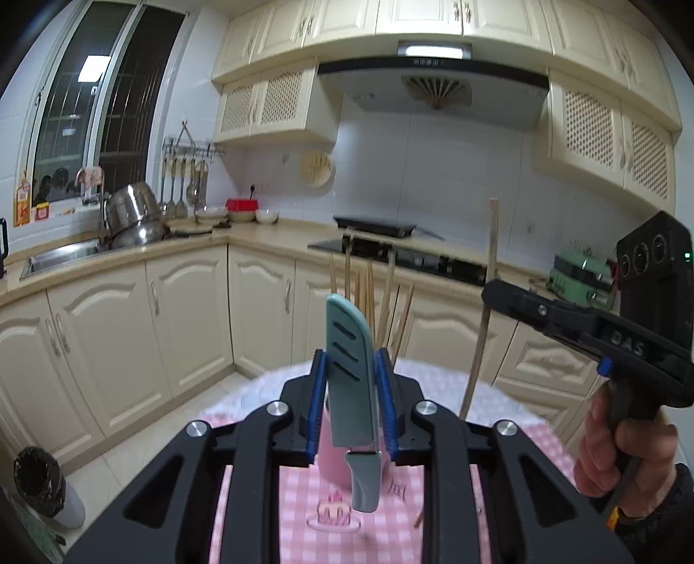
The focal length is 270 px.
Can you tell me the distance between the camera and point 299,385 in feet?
0.331

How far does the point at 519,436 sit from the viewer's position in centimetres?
6.0

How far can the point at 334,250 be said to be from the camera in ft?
3.364

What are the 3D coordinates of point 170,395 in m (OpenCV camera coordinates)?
(-0.845, 0.494, 0.979)

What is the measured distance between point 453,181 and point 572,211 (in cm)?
66.0

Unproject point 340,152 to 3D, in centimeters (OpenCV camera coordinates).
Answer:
(-5.4, -78.9, 139.0)

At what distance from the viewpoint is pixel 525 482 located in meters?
0.044

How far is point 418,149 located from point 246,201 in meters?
1.106

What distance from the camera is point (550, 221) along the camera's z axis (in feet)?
3.329

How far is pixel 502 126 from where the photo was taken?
3.238 feet

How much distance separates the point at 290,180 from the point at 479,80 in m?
1.249

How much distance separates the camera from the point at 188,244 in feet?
3.098

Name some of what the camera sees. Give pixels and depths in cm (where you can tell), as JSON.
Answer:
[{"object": "pink checked cloth", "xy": [303, 512], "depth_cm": 20.6}, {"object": "black-bagged bin", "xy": [40, 486]}, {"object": "stove", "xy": [403, 256], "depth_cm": 98.1}, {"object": "pink cup", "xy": [332, 460], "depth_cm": 23.6}, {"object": "light blue knife", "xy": [349, 368], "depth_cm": 11.3}]

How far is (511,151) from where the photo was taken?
1.009 meters

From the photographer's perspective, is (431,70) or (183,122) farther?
(183,122)

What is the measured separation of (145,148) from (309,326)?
142.2cm

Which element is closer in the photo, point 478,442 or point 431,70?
point 478,442

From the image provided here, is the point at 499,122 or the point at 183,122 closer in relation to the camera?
the point at 499,122
